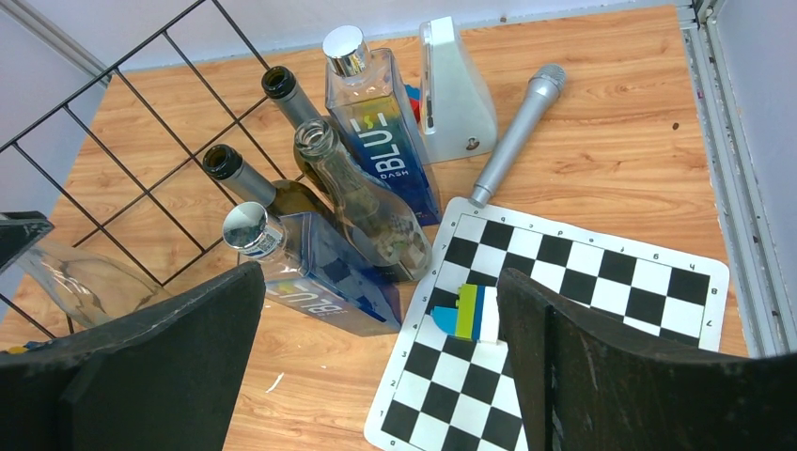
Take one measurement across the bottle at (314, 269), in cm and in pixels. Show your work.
Real size ≈ 7.5 cm
Edge pixels: (282, 304), (344, 239)
Size in the image = √((344 − 282)² + (304 − 239)²) = 90 px
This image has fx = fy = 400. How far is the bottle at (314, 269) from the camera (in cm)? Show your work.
Depth = focal length × real size ÷ size in the image = 400 × 7.5 ÷ 90 = 33.3 cm
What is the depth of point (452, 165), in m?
0.596
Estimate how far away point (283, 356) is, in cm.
54.7
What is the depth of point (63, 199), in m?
0.782
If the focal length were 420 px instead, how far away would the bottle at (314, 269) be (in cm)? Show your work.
Depth = focal length × real size ÷ size in the image = 420 × 7.5 ÷ 90 = 35.0 cm
